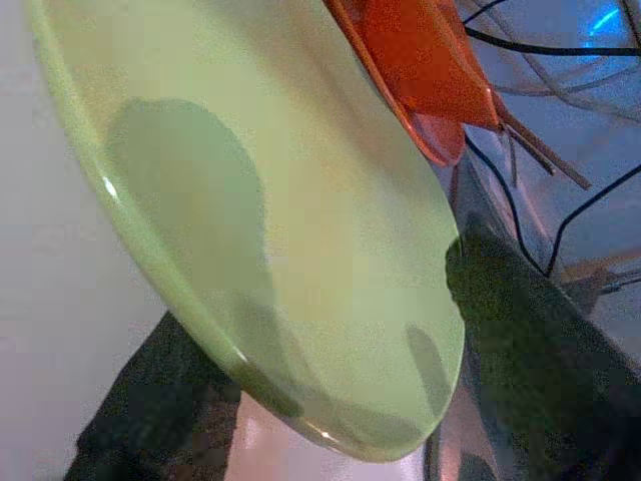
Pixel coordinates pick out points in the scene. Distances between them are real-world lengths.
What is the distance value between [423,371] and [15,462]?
0.345 feet

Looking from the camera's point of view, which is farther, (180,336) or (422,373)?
(422,373)

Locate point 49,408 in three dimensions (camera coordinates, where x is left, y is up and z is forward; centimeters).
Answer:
(5.7, -3.4, 8.4)

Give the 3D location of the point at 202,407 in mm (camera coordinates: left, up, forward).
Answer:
(19, -25, 64)

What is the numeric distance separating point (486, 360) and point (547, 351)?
0.02 meters

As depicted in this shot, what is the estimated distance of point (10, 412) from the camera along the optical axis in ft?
0.26

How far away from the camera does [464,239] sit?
0.10 meters

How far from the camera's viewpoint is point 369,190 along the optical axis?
0.18m

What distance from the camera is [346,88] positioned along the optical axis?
8.36 inches

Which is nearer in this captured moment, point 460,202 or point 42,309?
point 42,309

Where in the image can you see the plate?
[300,229]

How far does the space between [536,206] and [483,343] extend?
0.50 metres

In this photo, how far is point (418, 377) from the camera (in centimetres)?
12.6

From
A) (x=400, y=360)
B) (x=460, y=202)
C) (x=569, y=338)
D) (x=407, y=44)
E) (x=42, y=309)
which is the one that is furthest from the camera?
(x=460, y=202)

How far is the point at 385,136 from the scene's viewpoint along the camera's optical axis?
224 mm

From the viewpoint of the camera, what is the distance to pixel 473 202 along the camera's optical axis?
40.4cm

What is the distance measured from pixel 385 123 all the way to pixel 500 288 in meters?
0.17

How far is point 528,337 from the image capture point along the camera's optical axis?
68 millimetres
